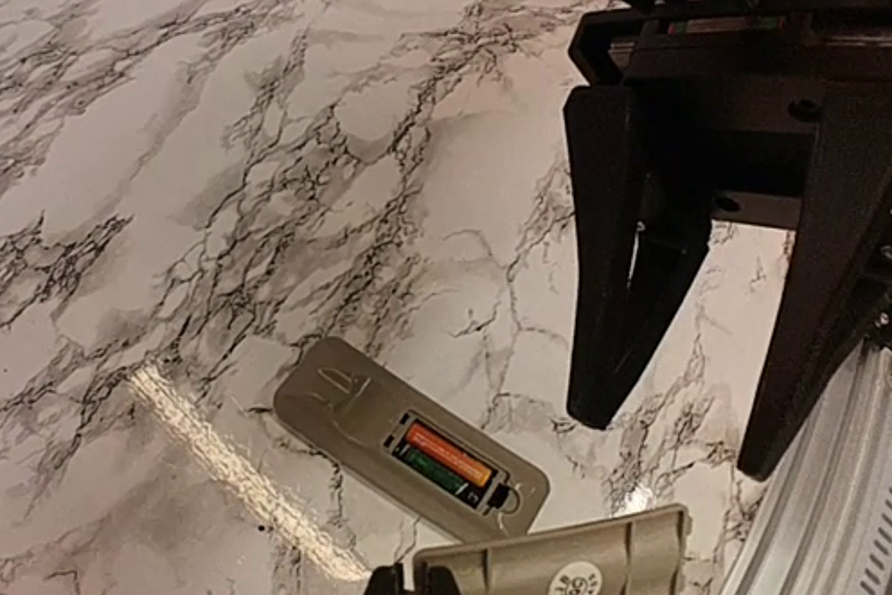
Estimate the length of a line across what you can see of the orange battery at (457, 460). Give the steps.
Physical span ~ 4.3 cm
Edges: (408, 429), (489, 480)
Span in the image = sqrt((489 - 408)**2 + (480 - 429)**2) = 96 px
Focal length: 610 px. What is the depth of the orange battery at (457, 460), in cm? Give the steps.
Distance from the camera = focal length * physical span / span in the image = 610 * 4.3 / 96 = 27.3 cm
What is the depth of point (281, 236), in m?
0.330
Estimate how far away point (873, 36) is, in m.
0.093
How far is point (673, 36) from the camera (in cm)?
12.7
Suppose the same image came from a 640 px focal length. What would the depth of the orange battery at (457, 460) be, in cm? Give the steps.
Distance from the camera = focal length * physical span / span in the image = 640 * 4.3 / 96 = 28.7 cm
